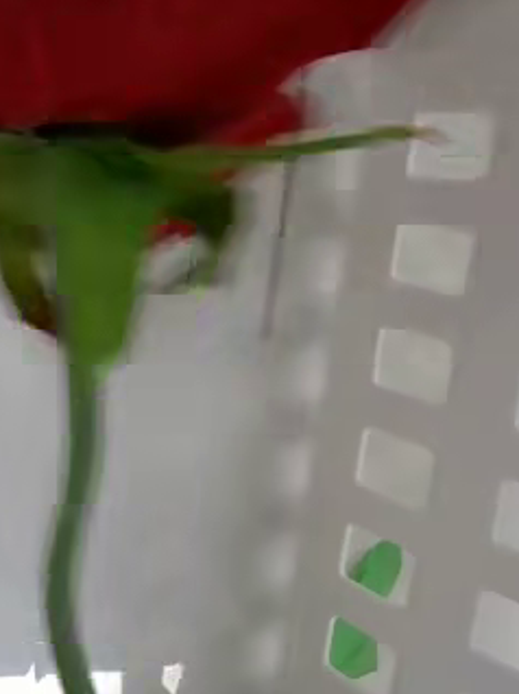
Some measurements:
* **camera-to-point at column 332, row 123 distance:** 203 millimeters
* **camera-to-point at column 395, row 22 distance:** 192 millimeters
* **camera-to-point at column 334, row 441 distance:** 221 millimeters
* **camera-to-point at column 35, row 642 distance:** 184 millimeters
